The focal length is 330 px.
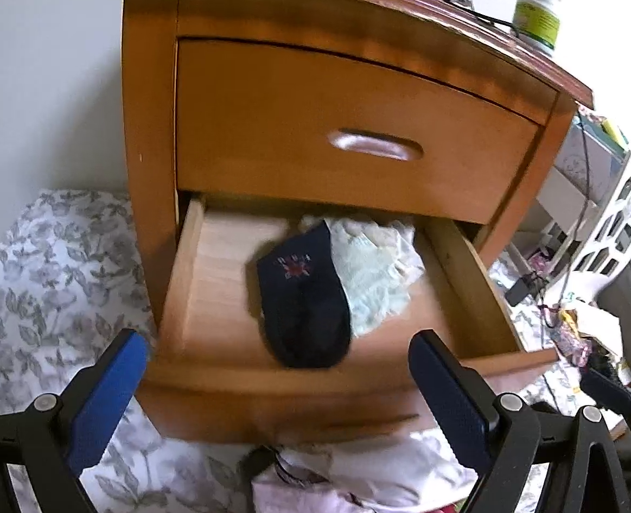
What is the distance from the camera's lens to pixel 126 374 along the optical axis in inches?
3.57

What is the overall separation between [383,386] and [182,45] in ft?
0.963

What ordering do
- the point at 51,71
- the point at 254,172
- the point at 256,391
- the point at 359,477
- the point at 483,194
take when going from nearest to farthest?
the point at 256,391, the point at 359,477, the point at 254,172, the point at 483,194, the point at 51,71

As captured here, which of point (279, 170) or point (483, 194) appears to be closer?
point (279, 170)

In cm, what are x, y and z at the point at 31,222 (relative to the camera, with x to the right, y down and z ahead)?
(-62.7, -6.9, 53.9)

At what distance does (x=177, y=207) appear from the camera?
32.1 centimetres

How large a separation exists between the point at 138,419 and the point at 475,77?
563 mm

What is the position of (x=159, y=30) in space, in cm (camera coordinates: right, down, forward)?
(-11.4, -17.3, 19.0)

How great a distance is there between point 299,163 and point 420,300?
23.7 cm

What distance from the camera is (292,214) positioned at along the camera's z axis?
18.43 inches

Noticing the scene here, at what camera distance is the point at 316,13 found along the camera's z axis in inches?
8.02

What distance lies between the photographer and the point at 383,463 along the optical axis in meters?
0.250

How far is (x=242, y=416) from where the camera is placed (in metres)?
0.217

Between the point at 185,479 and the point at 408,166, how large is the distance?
0.454 metres

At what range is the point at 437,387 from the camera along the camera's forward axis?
9.6cm

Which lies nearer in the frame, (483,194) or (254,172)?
(254,172)

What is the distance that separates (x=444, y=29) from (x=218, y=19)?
181mm

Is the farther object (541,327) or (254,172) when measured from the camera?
(541,327)

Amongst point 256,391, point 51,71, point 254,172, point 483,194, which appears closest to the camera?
point 256,391

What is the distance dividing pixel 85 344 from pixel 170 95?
0.405m

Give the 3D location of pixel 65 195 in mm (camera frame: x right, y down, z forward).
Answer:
(-598, -142, 626)

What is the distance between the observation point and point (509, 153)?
321 millimetres

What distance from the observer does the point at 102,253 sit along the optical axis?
544 mm
